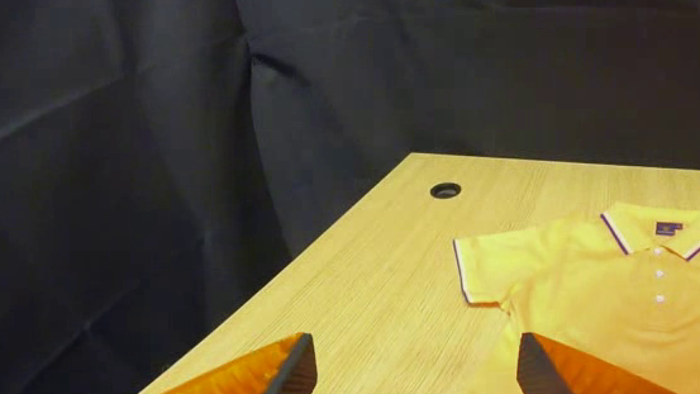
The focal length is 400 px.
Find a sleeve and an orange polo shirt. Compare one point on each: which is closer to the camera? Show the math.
Sleeve: pixel (500, 259), depth ~ 51.5 cm
Orange polo shirt: pixel (636, 284), depth ~ 40.4 cm
Depths: 40.4 < 51.5
Closer to the camera: orange polo shirt
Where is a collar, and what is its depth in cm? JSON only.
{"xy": [642, 224], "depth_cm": 50.3}
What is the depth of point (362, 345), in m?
0.40
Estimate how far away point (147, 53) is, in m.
0.63
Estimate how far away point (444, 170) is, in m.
0.81
